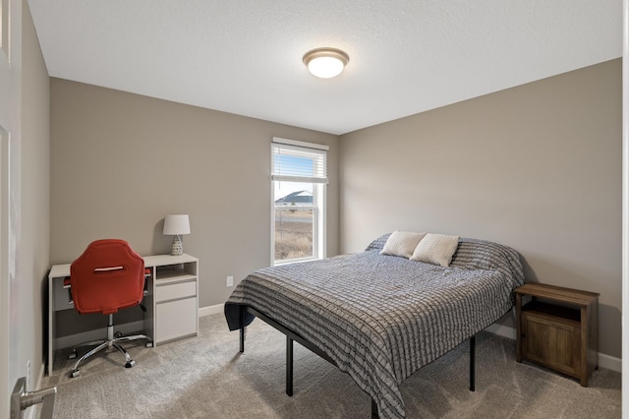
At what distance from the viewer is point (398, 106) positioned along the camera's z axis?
3.60 meters

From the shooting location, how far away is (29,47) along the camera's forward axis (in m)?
1.92

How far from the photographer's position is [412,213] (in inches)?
155

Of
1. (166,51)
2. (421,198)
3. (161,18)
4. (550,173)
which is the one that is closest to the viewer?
(161,18)

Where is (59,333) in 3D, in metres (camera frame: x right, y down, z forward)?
(-2.30, 1.12, 2.85)

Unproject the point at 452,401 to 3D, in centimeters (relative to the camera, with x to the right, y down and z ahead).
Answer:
(91, 126, 208)

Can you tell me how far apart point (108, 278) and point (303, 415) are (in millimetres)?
1773

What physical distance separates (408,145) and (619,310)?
2.51 metres

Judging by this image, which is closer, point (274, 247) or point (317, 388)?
point (317, 388)

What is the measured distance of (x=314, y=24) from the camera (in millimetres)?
2004

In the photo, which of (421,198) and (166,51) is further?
(421,198)

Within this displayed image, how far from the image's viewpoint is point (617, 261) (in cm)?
245

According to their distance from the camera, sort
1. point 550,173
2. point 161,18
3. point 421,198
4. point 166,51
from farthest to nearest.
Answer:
1. point 421,198
2. point 550,173
3. point 166,51
4. point 161,18

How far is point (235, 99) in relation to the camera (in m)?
3.39

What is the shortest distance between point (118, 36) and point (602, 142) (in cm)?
371

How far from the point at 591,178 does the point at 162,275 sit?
155 inches

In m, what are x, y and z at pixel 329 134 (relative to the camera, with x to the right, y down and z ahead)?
(0.23, -1.16, 4.87)

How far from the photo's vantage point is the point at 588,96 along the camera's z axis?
2.59 metres

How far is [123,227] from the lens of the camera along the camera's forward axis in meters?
3.16

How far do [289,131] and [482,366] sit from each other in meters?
3.44

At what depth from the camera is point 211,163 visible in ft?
12.2

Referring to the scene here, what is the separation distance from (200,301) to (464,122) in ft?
11.7

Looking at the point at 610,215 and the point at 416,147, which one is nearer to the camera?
the point at 610,215
